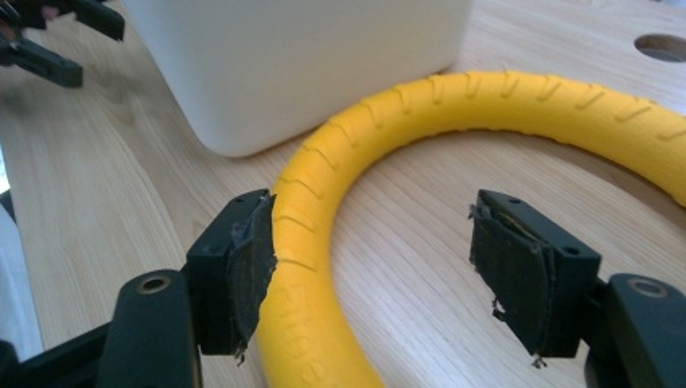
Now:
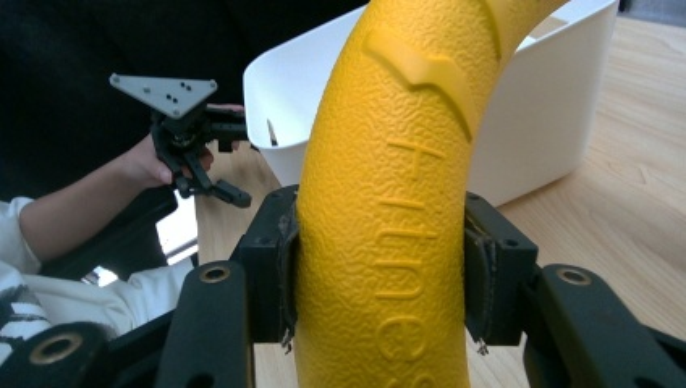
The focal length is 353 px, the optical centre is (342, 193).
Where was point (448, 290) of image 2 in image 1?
moved
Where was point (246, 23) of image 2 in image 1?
out of view
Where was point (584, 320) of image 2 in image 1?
on the gripper
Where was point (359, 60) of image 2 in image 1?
moved
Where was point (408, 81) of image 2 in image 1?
moved
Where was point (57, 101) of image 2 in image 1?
out of view
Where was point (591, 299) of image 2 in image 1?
on the gripper
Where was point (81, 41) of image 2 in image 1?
out of view
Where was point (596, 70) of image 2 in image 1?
out of view
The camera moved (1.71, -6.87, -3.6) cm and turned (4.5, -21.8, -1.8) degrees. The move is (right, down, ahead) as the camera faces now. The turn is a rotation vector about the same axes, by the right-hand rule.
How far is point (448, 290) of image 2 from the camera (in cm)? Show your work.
Same point in image 1: it moved, so can't triangulate
Depth: about 7.6 cm
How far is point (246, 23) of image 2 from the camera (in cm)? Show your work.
Same point in image 1: out of view, so can't triangulate
Depth: about 121.1 cm
